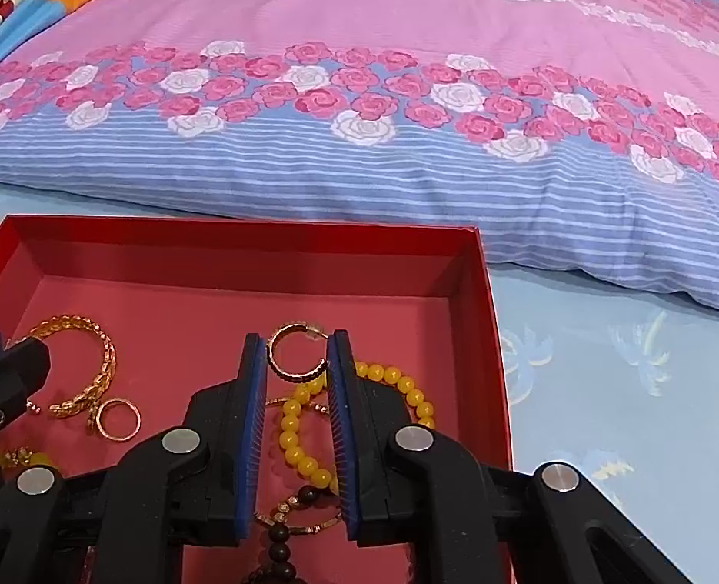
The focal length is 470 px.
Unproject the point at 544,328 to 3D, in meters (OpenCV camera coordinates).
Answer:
(0.092, 0.020, 0.224)

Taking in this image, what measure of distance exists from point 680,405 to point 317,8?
426 millimetres

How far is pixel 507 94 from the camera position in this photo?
0.299 meters

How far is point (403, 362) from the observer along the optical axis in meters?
0.213

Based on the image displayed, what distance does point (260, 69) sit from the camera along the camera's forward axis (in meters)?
0.315

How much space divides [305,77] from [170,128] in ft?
0.336

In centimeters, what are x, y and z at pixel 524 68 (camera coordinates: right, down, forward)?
(13.3, -16.7, 32.5)

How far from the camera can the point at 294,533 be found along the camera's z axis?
16.5 centimetres

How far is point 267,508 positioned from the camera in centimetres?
17.1

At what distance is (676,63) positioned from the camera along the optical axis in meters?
0.365

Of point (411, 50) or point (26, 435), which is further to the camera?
point (411, 50)

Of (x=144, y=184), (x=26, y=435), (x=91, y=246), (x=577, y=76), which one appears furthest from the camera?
(x=577, y=76)

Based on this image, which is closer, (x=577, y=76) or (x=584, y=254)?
(x=584, y=254)

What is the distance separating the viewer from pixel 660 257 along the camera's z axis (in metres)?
0.217

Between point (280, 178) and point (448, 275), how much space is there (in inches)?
3.96

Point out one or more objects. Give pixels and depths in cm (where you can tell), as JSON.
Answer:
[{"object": "red tray", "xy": [480, 307], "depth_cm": 18.4}, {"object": "yellow bead bracelet", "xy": [290, 439]}, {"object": "gold ring", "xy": [118, 415]}]

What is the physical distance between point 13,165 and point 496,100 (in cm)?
34.5

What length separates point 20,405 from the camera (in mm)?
108
